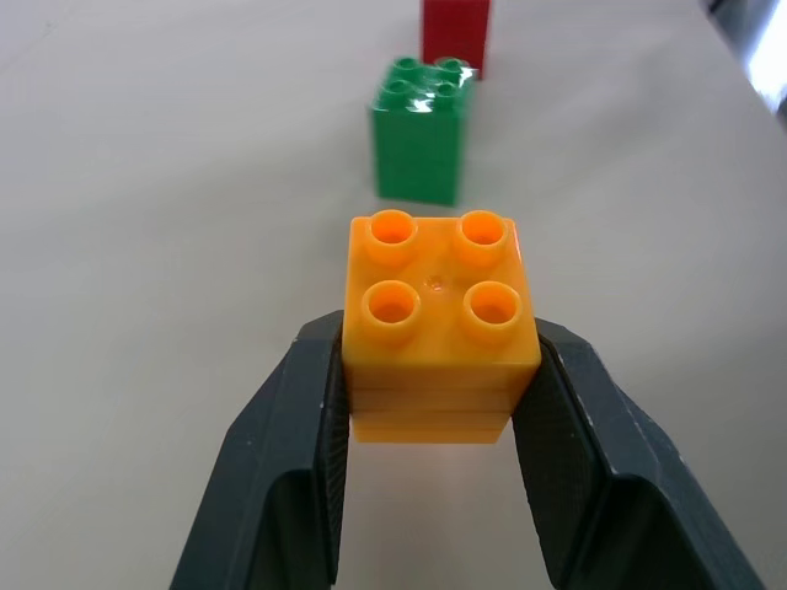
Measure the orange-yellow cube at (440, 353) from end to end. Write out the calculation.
True size ≈ 4.5 cm
Edges: (439, 440), (442, 218)
Apparent size = √((442 - 439)² + (440 - 218)²) = 222 px
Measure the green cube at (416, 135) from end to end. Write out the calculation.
True size ≈ 5.0 cm
Edges: (407, 199), (426, 65)
Apparent size = √((426 - 407)² + (199 - 65)²) = 135 px
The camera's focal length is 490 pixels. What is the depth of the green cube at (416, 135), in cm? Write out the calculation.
Distance from the camera = focal length · true size / apparent size = 490 · 5.0 / 135 = 18.1 cm
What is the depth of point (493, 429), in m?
0.097
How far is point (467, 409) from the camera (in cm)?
9.2
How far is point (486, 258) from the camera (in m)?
0.085
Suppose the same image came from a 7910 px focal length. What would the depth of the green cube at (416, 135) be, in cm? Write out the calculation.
Distance from the camera = focal length · true size / apparent size = 7910 · 5.0 / 135 = 293.0 cm
